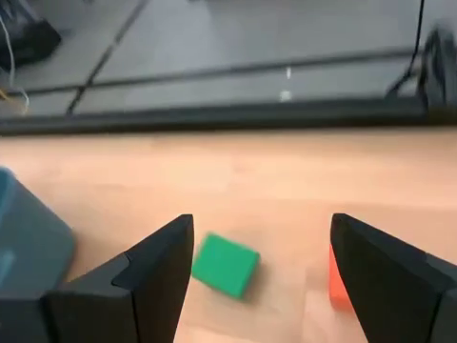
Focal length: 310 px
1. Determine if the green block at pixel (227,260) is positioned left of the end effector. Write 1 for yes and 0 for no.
1
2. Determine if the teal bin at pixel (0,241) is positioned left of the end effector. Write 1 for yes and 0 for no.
1
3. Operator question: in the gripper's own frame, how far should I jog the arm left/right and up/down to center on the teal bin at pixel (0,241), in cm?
Move the gripper 15.2 cm left and 5.0 cm down.
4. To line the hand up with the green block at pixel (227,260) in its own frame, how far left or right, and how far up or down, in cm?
It's 1.3 cm left and 5.9 cm down.
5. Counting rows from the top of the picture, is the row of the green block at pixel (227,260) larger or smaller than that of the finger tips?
The row number is larger for the green block at pixel (227,260).
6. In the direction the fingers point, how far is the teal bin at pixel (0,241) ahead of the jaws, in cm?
6.4 cm more.
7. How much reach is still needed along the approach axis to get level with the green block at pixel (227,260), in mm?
Looks like 59 mm.
